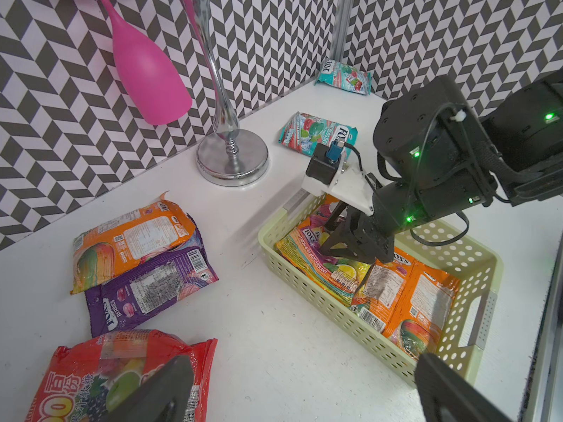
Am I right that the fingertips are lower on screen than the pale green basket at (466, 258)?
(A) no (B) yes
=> (B) yes
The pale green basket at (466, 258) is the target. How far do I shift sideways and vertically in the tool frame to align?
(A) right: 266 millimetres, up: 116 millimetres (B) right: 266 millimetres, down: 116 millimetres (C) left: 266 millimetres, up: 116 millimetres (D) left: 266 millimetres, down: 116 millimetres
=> (B) right: 266 millimetres, down: 116 millimetres
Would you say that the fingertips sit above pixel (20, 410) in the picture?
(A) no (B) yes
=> (B) yes
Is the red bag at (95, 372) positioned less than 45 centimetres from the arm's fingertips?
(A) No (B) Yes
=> (B) Yes
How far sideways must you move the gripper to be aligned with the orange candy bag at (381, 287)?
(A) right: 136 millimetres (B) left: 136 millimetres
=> (A) right: 136 millimetres
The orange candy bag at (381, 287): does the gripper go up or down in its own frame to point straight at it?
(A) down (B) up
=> (A) down
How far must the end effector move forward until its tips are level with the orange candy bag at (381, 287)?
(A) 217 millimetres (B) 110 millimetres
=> (A) 217 millimetres
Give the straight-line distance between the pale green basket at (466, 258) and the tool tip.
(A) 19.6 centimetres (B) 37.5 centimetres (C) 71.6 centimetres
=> (B) 37.5 centimetres
